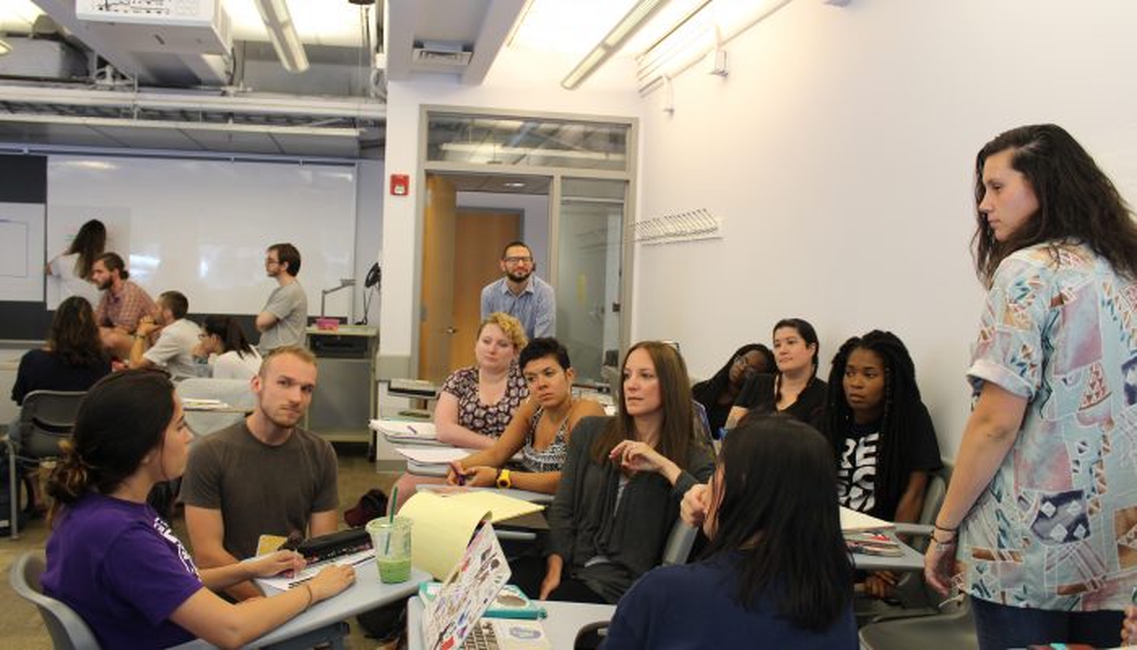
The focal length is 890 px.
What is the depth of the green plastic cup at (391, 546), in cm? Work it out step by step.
Edges: (388, 516), (389, 584)
Real size ≈ 15.4 cm
Size in the image = √((389 − 388)² + (584 − 516)²) = 68 px
Depth = focal length × real size / size in the image = 890 × 15.4 / 68 = 201.6 cm
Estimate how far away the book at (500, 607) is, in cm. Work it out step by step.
Edges: (419, 598), (540, 604)
Real size ≈ 25.7 cm
Size in the image = √((540 − 419)² + (604 − 598)²) = 121 px
Depth = focal length × real size / size in the image = 890 × 25.7 / 121 = 189.0 cm
